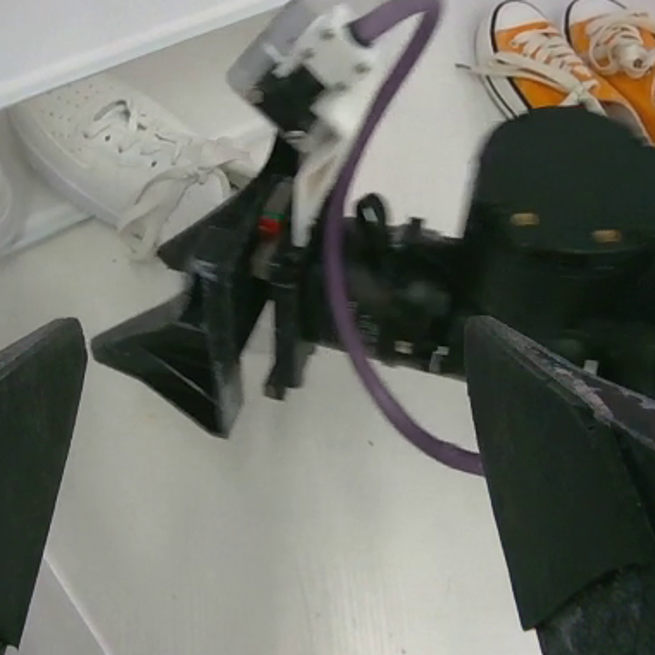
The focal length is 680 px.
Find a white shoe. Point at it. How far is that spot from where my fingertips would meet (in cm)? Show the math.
Where the fingertips would meet: pixel (269, 332), depth ≈ 14.9 cm
White shoe: pixel (107, 147), depth ≈ 44.3 cm
Ahead = object depth - fingertip depth = 44.3 - 14.9 = 29.4 cm
Right of the fingertips ≈ -11.1 cm
Down from the fingertips ≈ -8.4 cm
Total distance = √(ahead² + right² + down²) = √(29.4² + (-11.1)² + (-8.4)²) = 32.5 cm
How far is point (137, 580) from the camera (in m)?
0.412
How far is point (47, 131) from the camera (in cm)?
45.9
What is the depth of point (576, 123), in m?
0.200
